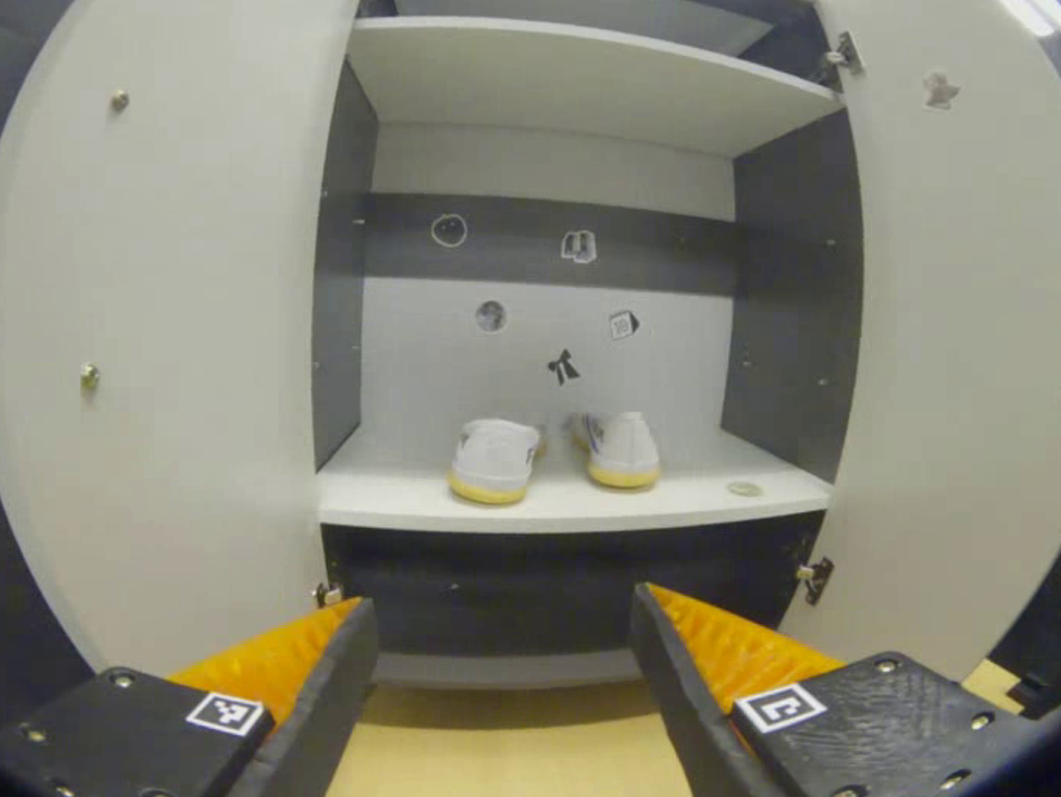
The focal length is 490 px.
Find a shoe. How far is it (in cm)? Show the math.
Location: (497, 444)
Endpoints: (459, 449), (529, 473)
Span in the image = √((529 - 459)² + (473 - 449)²) = 74 px
True span ≈ 6.6 cm
Distance = focal length · true span / span in the image = 490 · 6.6 / 74 = 43.7 cm
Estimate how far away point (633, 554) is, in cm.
59.3
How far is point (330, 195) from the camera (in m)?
0.414
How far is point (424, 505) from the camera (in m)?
0.418
